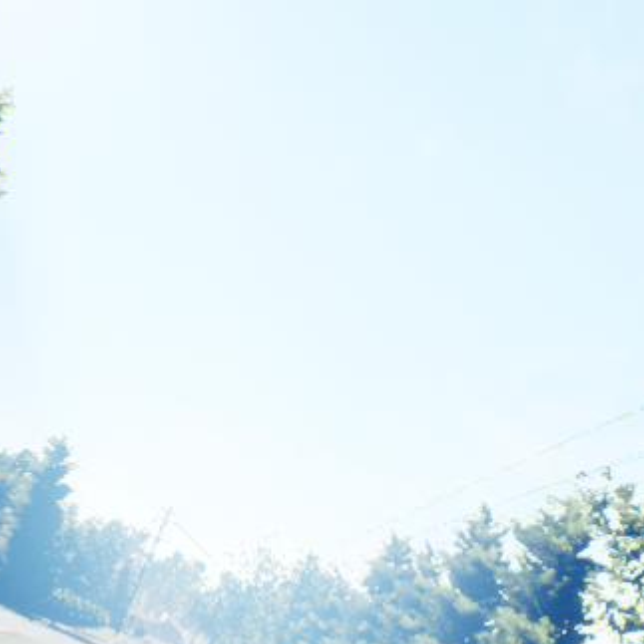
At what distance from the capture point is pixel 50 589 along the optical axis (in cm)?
3222

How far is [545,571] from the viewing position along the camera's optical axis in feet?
74.5

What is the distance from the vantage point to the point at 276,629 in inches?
2298

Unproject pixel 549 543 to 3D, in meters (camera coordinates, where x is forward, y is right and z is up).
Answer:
(21.51, 7.53, -7.59)

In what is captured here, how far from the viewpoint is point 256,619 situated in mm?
68525

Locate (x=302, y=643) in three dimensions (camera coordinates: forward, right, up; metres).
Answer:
(43.36, -1.42, -23.59)

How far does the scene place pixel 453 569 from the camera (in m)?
26.4

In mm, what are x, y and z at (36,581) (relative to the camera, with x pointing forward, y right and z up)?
(30812, -15383, -13965)

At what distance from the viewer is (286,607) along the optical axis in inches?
2153

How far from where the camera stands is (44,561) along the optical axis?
3195cm

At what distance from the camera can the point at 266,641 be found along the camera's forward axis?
57832mm

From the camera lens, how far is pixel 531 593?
820 inches
